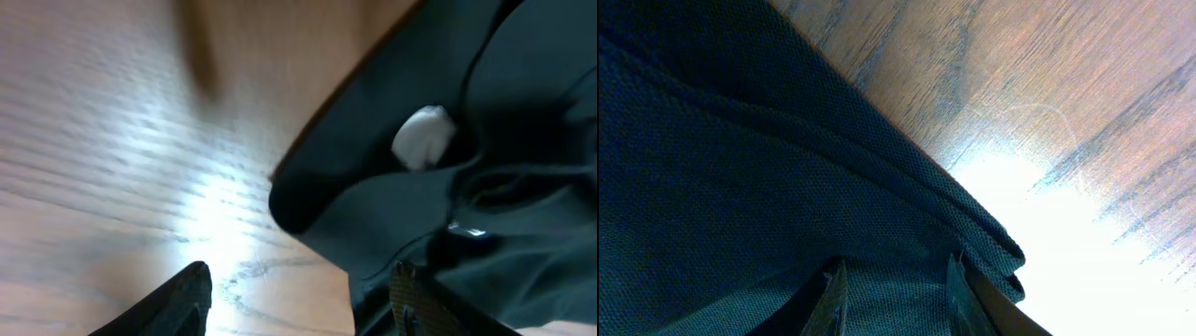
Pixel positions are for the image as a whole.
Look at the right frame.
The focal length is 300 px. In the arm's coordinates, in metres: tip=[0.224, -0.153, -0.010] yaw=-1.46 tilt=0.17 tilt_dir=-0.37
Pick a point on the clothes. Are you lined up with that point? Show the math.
Clothes: at (738, 158)
Spot straight below the gripper: (893, 273)
Error right in the picture ~ -0.044 m
Error up in the picture ~ 0.039 m
Picture right, in the arm's axes = (cos(yaw), sin(yaw)) = (cos(-1.46), sin(-1.46)) = (0.111, -0.994)
Picture up, in the arm's axes = (-sin(yaw), cos(yaw)) = (0.994, 0.111)
Move = error right * picture right + error up * picture up = -0.044 * (0.111, -0.994) + 0.039 * (0.994, 0.111) = (0.034, 0.048) m
Target = tip + move = (0.224, -0.153) + (0.034, 0.048) = (0.258, -0.105) m
Distance to move = sqrt(0.034**2 + 0.048**2) = 0.059 m
Lined up (within 0.02 m)? 0.059 >= 0.02, so no
